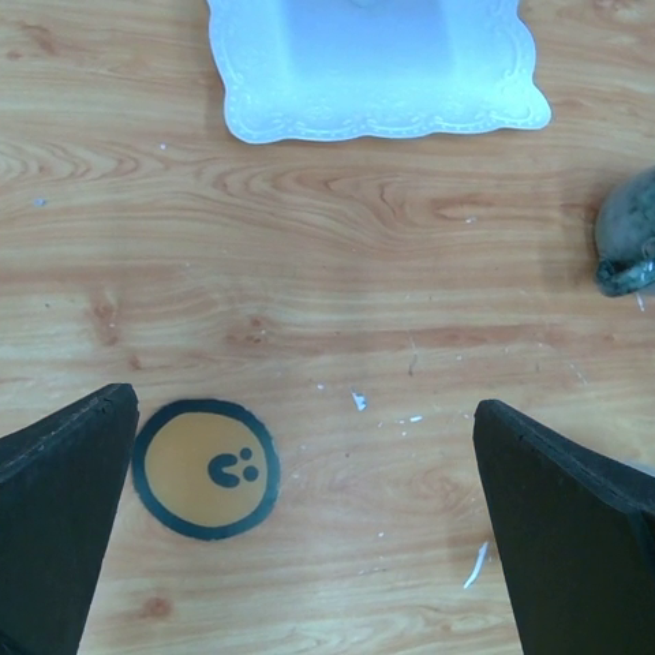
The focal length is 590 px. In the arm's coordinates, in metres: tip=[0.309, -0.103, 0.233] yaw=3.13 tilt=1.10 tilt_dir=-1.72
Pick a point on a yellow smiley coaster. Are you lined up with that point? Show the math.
Yellow smiley coaster: pixel (205, 463)
Spot straight below the gripper: (208, 435)
Offset right in the image ≈ -0.001 m
Offset up in the image ≈ -0.016 m
Image right, in the arm's axes = (cos(yaw), sin(yaw)) = (cos(3.13), sin(3.13)) = (-1.000, 0.012)
Image up, in the arm's axes = (-sin(yaw), cos(yaw)) = (-0.012, -1.000)
Move = offset right * image right + offset up * image up = -0.001 * (-1.000, 0.012) + (-0.016) * (-0.012, -1.000) = (0.001, 0.016) m
Target = tip + move = (0.309, -0.103) + (0.001, 0.016) = (0.310, -0.087) m
Distance to move = sqrt(0.001^2 + 0.016^2) = 0.016 m
Lined up (within 0.02 m)? 0.016 < 0.02, so yes
